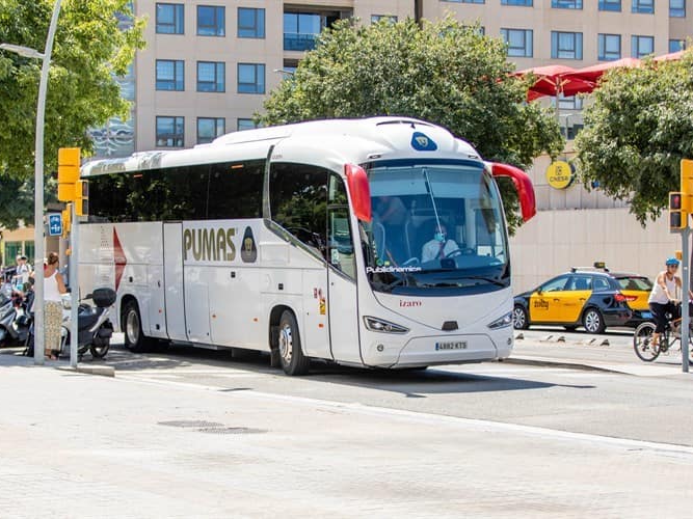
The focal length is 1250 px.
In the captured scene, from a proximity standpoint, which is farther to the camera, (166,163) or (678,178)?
(678,178)

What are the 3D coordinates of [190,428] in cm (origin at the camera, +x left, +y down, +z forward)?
(160, 174, 1287)

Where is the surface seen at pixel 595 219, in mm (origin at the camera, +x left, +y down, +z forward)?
(-9751, -1564, 49081)

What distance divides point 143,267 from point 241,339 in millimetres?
3943

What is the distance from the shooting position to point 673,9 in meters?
79.3

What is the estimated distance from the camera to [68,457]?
1044cm

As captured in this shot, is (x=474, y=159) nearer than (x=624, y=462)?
No

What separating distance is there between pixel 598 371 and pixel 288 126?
21.7 ft

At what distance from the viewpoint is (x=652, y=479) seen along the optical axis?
9.97 metres

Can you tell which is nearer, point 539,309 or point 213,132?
point 539,309

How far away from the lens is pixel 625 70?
3531 centimetres

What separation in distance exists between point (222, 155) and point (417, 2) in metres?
52.9

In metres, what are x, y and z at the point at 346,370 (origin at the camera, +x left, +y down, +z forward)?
(0.00, 1.84, 20.88)

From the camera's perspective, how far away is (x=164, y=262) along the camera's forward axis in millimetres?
23370

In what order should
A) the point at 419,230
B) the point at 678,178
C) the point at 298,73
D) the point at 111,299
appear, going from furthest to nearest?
the point at 298,73 > the point at 678,178 > the point at 111,299 > the point at 419,230

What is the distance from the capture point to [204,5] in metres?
68.3

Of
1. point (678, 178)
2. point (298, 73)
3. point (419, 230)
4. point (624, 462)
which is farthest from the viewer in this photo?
point (298, 73)

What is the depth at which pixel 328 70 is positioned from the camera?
39.6 metres

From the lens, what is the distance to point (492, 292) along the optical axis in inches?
713

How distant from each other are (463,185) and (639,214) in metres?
17.6

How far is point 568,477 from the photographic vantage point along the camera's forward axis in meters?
9.96

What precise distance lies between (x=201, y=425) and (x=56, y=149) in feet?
48.4

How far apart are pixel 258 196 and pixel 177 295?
3530mm
